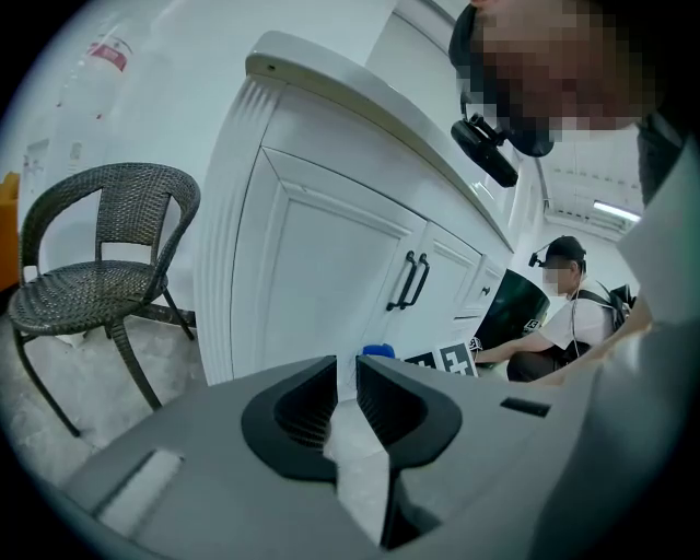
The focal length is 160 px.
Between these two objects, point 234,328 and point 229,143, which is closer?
point 229,143

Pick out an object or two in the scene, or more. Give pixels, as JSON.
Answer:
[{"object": "dark wicker chair", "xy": [98, 273]}]

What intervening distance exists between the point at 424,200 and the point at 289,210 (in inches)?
8.99

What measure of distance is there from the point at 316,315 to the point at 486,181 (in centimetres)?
46.3

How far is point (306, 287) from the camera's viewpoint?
23.4 centimetres

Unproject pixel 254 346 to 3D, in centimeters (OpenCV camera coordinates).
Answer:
(-14.8, 11.0, 22.9)

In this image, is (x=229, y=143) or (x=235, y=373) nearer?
(x=229, y=143)

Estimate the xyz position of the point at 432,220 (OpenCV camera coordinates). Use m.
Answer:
(0.161, -0.107, 0.288)

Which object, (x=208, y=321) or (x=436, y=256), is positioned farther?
(x=436, y=256)

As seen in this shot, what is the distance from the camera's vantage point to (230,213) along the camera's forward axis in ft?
0.518

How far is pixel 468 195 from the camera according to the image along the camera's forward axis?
0.295 m

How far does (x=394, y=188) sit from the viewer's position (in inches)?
9.19

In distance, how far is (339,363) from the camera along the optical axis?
322 millimetres

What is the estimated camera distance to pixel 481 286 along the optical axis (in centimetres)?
48.9

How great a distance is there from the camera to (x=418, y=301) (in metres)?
0.353

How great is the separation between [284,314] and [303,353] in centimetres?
9.2

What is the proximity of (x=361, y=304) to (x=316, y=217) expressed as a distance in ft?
0.540

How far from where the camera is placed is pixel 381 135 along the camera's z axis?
193 mm
